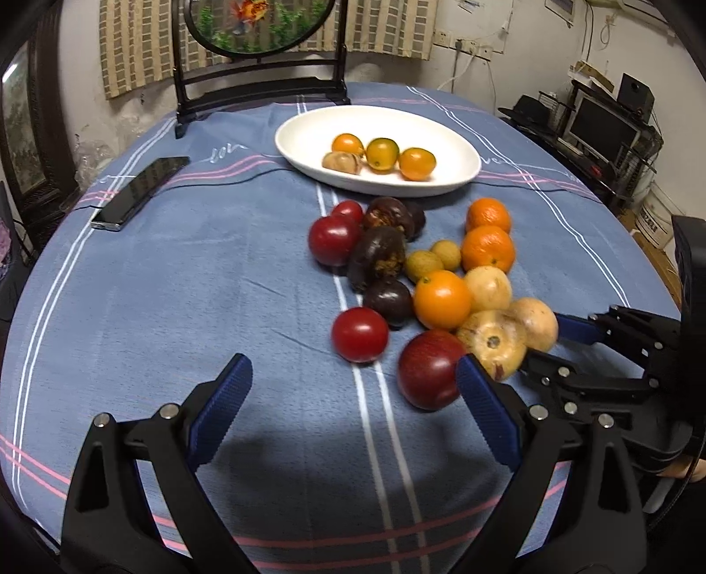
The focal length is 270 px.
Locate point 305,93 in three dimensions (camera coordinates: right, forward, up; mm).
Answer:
(-102, 475, 397)

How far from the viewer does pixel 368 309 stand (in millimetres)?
149

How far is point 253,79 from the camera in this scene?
86.5 cm

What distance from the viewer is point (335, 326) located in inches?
5.72

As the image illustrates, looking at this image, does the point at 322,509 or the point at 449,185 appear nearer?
the point at 322,509

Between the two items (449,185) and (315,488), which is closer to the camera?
(315,488)

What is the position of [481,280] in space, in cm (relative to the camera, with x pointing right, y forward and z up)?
(8.4, 16.3, 0.0)

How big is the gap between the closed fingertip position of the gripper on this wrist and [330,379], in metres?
0.03

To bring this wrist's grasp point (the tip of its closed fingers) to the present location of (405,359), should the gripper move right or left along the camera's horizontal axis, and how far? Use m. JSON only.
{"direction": "right", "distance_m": 0.026}

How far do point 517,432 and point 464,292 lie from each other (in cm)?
10.2

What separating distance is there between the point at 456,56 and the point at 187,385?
1.48 metres

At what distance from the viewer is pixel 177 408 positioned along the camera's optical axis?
66 mm

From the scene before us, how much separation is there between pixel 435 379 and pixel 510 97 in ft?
5.40

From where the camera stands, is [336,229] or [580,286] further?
[580,286]

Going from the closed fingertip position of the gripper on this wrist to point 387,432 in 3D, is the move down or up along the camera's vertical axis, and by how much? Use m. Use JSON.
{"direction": "down", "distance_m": 0.046}

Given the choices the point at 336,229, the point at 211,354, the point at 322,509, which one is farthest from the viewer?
the point at 336,229

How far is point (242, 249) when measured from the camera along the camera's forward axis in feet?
0.67

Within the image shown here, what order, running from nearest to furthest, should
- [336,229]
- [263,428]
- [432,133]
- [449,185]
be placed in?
[263,428] → [336,229] → [449,185] → [432,133]

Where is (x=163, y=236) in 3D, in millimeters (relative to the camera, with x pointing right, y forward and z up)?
(-180, 209, 42)

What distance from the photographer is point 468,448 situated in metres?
0.12

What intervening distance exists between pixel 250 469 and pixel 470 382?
0.374 ft

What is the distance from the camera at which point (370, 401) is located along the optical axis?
13.8 centimetres

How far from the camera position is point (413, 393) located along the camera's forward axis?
0.12 metres

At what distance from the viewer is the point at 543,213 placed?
10.98 inches

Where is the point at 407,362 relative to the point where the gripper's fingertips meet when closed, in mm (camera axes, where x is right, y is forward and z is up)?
(26, -5, -5)

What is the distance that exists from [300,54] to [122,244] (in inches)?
43.36

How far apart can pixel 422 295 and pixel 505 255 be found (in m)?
0.08
